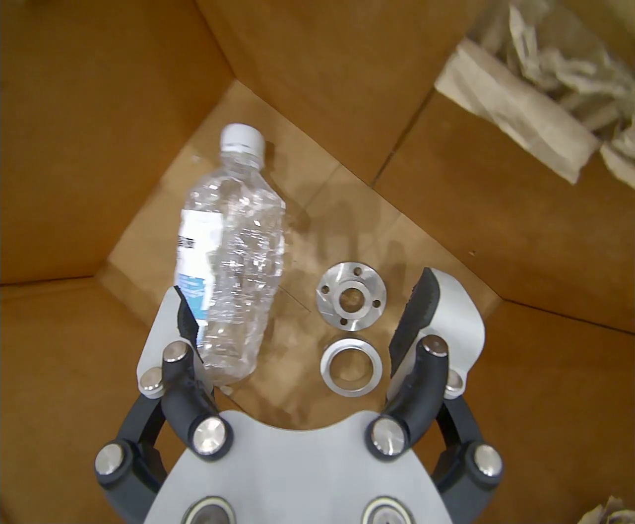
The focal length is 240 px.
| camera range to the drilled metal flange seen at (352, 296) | 8.1 inches. |
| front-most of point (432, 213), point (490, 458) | Point (490, 458). |
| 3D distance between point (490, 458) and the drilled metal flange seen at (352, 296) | 5.7 inches. |
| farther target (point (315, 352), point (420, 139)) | Point (315, 352). |
